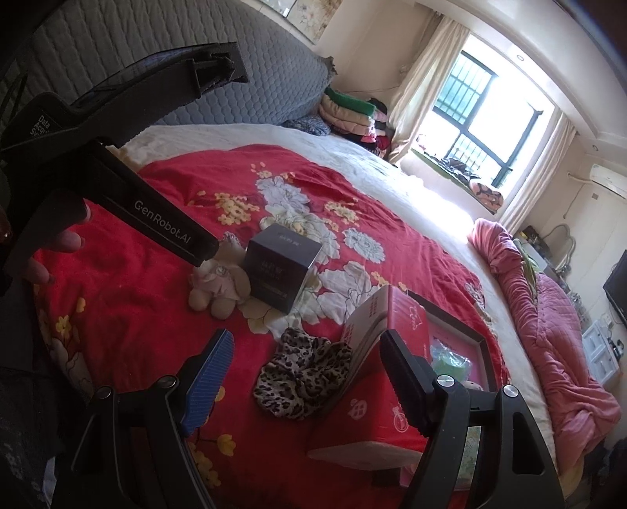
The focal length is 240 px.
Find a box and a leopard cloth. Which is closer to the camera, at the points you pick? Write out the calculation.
Box: pixel (282, 268), depth ≈ 26.7 cm
Leopard cloth: pixel (301, 379), depth ≈ 20.4 cm
Comparison: 20.4 < 26.7
Closer: leopard cloth
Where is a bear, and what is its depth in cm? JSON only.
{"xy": [220, 283], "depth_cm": 25.0}
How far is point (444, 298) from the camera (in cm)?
48.7
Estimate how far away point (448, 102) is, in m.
2.443
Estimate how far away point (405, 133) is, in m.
2.202
